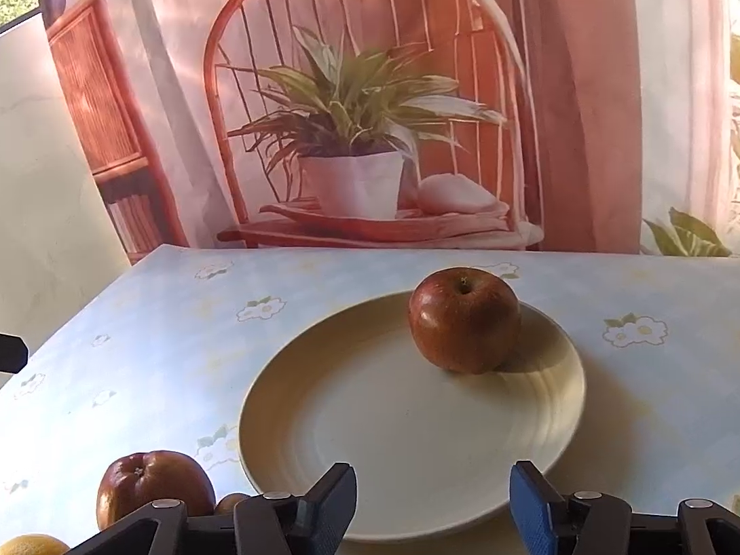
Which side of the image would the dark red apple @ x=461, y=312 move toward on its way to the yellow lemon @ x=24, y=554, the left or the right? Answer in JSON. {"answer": "left"}
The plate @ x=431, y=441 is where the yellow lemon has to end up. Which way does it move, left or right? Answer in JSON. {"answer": "right"}
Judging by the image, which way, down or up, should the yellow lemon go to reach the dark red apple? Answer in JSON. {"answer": "up"}
